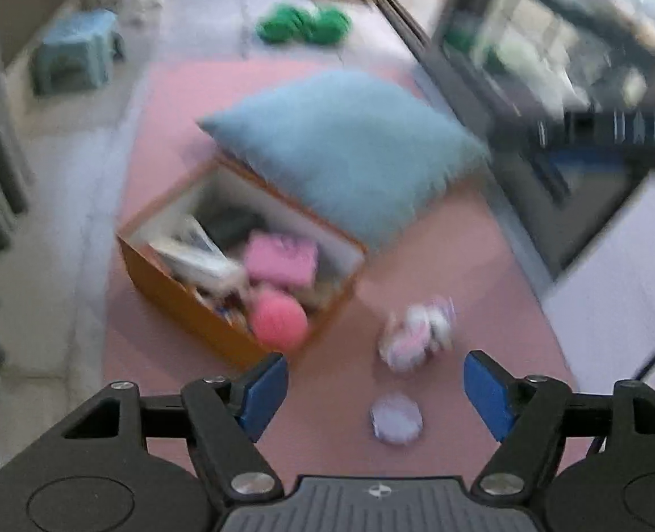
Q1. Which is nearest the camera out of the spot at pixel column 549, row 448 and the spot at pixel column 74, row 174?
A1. the spot at pixel column 549, row 448

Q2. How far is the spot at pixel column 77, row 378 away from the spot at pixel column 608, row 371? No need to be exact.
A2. about 791 millimeters

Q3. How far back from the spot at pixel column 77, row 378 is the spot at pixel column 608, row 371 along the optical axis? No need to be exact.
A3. about 73 millimeters

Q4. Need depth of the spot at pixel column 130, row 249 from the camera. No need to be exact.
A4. about 506 millimeters

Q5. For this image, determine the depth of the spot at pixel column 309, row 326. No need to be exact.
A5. about 570 millimeters

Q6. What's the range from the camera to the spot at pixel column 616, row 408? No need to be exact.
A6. about 70 millimeters

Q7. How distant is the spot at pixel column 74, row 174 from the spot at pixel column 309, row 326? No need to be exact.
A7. about 531 millimeters

